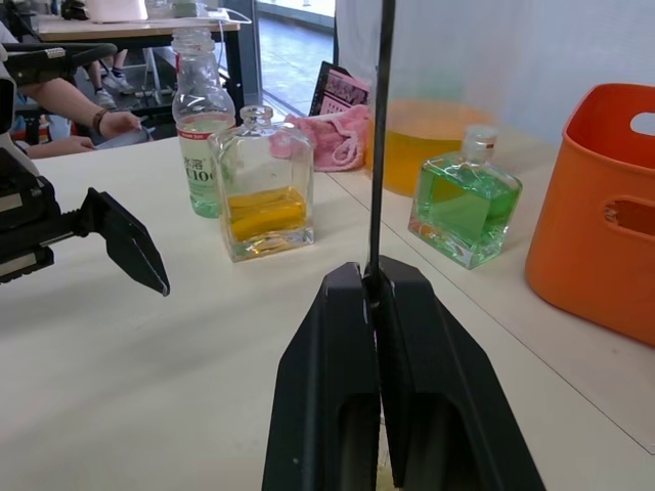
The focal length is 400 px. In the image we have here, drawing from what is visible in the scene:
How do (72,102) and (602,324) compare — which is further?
(72,102)

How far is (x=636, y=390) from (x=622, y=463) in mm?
67

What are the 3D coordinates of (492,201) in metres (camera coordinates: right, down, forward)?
(0.158, -0.039, 0.379)

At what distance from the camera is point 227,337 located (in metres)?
0.322

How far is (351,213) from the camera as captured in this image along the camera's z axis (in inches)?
19.26

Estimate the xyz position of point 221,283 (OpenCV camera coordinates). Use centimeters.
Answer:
(-9.7, 3.9, 37.7)

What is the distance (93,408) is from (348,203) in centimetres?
34.3

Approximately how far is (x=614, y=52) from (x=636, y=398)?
2.051 ft

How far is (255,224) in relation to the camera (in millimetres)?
397

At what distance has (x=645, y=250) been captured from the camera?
0.956 feet

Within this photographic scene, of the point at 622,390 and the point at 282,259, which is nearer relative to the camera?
the point at 622,390

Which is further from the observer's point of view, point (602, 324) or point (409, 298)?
point (602, 324)

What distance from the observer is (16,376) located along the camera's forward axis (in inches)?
11.20

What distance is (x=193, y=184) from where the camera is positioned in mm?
450

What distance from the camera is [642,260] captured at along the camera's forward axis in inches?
11.68

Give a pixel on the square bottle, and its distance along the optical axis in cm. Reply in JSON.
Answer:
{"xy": [261, 186], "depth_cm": 38.3}

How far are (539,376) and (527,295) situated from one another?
98mm

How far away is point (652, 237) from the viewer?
28.3 cm
